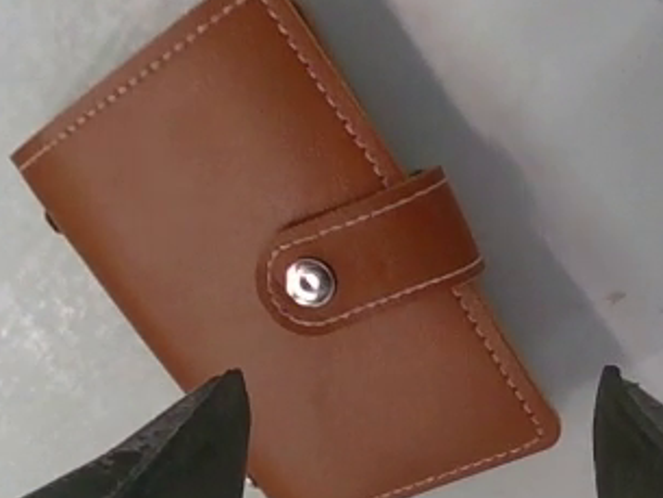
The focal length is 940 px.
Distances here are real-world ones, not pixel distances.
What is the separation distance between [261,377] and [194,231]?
0.03 m

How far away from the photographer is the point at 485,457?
0.605ft

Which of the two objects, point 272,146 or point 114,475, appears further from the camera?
point 272,146

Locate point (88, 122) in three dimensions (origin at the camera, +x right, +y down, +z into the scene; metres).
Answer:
(-0.045, -0.024, 0.184)

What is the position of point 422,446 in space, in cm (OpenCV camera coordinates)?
(1.9, 4.0, 18.8)

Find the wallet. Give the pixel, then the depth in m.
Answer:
[292, 257], 0.177 m

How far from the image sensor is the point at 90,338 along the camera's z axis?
0.775 ft

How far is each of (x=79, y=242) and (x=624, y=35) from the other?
11.5 centimetres

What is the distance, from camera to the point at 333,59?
181 mm

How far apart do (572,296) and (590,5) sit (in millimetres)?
57

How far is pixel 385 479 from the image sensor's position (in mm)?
196

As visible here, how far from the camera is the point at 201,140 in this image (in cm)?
17.7

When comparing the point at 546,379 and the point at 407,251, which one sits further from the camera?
the point at 546,379

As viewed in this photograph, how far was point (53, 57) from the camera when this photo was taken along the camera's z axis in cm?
20.5

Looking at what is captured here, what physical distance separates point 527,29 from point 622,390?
70mm

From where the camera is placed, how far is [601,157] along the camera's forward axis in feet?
0.56

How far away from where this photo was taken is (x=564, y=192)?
175 mm

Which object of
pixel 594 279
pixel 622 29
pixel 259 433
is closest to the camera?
pixel 622 29
